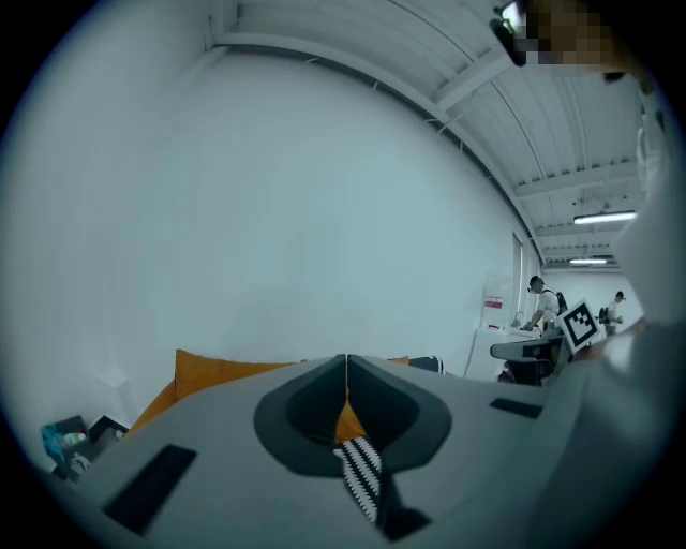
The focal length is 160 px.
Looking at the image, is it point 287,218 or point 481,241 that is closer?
point 287,218

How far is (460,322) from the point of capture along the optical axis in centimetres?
111.0

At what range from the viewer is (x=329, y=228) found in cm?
73.2

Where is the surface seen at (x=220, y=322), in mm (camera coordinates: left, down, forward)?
(509, 197, 558)

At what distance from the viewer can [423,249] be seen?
37.37 inches

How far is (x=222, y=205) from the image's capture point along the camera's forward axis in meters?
0.559

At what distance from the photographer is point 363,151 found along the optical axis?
800 mm

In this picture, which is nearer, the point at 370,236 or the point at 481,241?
the point at 370,236

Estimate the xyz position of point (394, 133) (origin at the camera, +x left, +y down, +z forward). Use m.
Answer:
(-0.356, -0.989, 0.891)

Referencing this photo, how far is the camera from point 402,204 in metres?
0.891

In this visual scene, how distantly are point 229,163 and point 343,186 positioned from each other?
0.554m

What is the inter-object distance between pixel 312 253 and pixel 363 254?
25.6 centimetres

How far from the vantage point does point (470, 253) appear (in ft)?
3.818

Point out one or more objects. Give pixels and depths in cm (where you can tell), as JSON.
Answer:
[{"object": "counter", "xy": [487, 352], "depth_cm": 106.1}, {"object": "cushions", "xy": [232, 371]}]

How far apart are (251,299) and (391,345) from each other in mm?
763

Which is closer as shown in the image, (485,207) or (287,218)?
(287,218)

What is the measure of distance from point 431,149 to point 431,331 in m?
1.413

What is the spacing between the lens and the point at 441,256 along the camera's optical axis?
3.316ft
